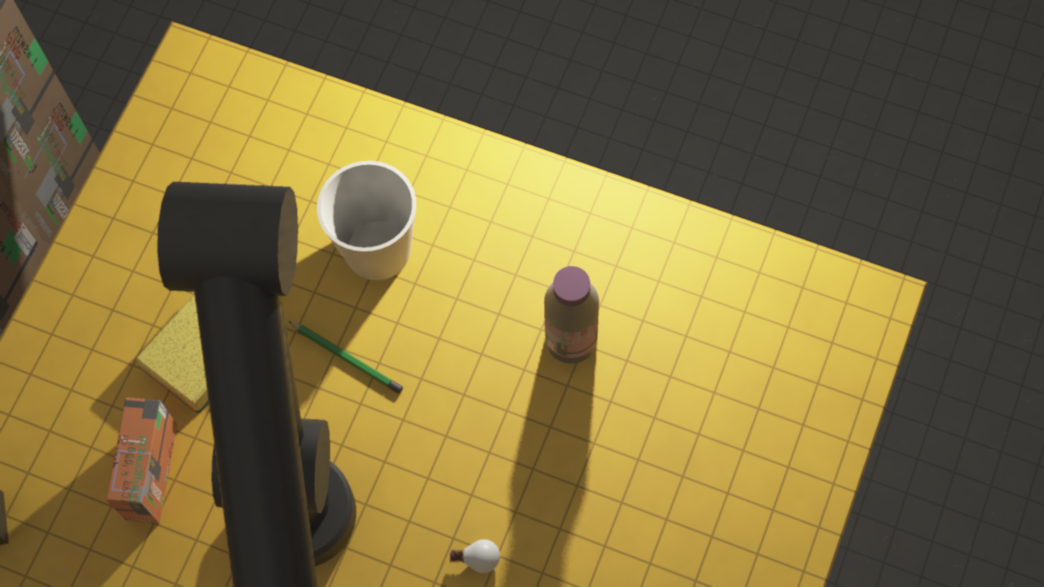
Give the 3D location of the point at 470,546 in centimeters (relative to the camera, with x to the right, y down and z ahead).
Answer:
(-4.2, 20.6, 139.1)

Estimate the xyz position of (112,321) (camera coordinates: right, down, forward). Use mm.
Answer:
(-357, 25, 1494)

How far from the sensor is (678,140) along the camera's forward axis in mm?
2296

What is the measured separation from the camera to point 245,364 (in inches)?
42.48

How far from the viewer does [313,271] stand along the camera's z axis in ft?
4.944

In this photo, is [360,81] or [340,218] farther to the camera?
[360,81]

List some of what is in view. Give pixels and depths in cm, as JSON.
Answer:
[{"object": "pencil", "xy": [347, 357], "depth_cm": 146.8}, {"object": "bottle", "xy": [571, 315], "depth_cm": 137.7}]

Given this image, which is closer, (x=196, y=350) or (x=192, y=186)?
(x=192, y=186)

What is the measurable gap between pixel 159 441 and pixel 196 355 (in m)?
0.085

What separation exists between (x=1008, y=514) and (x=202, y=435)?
1.088 m

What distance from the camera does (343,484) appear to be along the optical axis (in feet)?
4.585

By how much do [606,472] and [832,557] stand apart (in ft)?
0.648

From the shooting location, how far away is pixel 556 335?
4.643 feet

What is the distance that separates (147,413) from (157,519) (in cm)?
9.2

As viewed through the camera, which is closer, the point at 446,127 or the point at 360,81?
the point at 446,127

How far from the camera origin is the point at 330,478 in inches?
55.11

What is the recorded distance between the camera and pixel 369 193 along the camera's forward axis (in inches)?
58.26

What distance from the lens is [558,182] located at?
153.4cm
